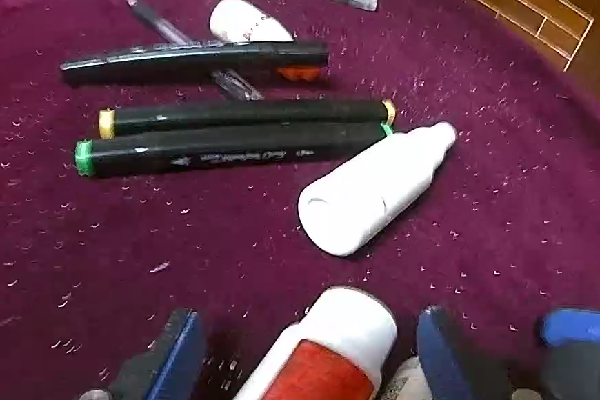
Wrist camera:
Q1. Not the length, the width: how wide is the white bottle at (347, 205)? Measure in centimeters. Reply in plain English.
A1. For the white bottle at (347, 205), the width is 2.9 cm.

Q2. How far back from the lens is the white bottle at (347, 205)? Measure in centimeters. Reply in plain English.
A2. Looking through the camera, the white bottle at (347, 205) is about 15.5 cm away.

